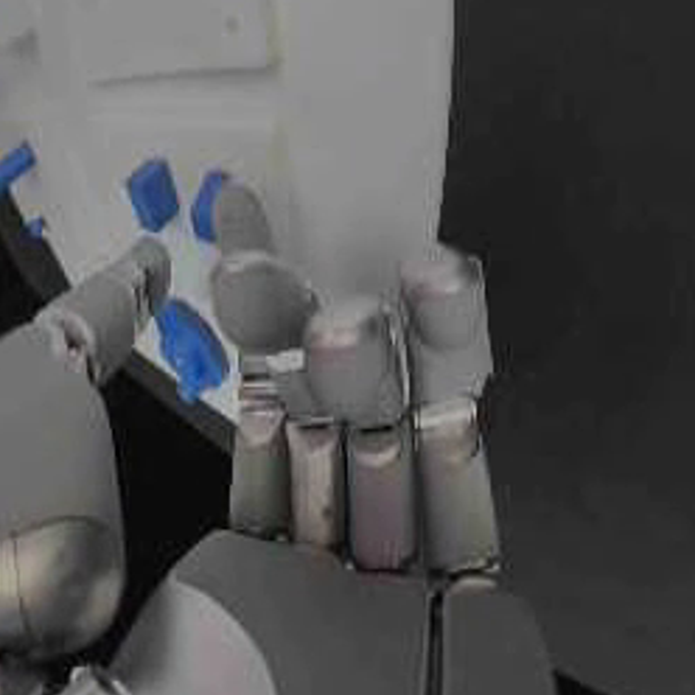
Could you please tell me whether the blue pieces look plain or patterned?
They look plain blue, with no clear pattern.
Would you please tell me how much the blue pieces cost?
The photo can't show their price.
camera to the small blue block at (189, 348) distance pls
21.8 cm.
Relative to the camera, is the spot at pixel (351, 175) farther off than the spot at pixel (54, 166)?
No.
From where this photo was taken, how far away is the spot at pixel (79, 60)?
11.8 cm.
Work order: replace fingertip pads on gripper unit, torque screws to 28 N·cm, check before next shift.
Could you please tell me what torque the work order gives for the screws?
The work order gives a torque of 28 N·cm.
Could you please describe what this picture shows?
A grey robotic hand with jointed fingers reaches over a pale surface where several small blue objects lie, with dark areas around it.
